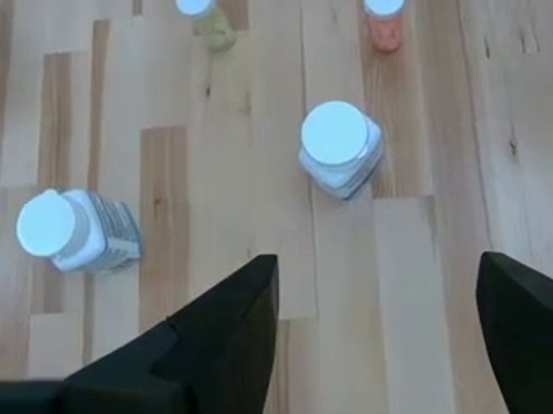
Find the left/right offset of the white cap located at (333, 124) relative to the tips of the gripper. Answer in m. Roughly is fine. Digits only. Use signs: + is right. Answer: -0.01
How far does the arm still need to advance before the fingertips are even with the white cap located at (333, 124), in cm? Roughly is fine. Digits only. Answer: 21
